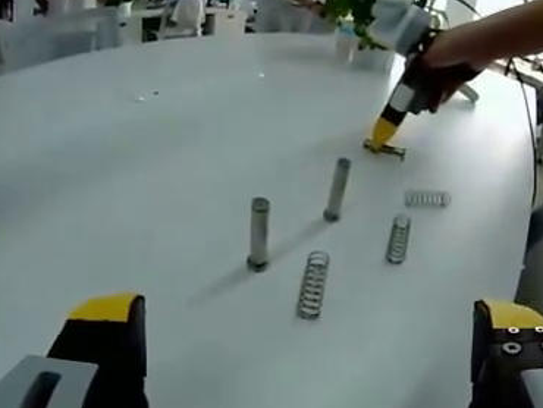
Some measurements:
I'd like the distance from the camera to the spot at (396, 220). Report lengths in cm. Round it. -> Looks like 27 centimetres.
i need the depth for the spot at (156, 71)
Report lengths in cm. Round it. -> Approximately 65 centimetres.
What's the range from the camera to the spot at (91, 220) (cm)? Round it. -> About 25 centimetres from the camera.
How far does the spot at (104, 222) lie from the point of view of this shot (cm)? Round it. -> Somewhere near 25 centimetres.
